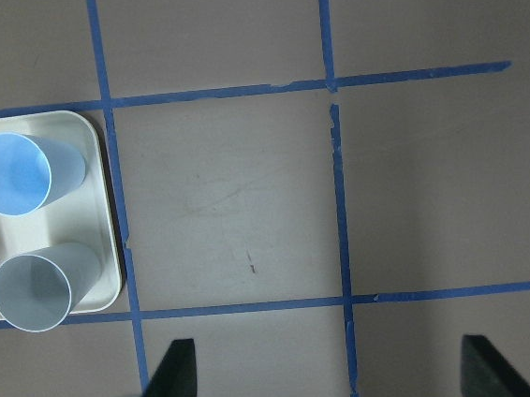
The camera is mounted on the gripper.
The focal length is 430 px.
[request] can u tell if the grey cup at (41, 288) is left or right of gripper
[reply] left
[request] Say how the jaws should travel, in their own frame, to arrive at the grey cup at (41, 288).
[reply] left by 284 mm / down by 81 mm / forward by 302 mm
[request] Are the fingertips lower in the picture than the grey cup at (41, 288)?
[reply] yes
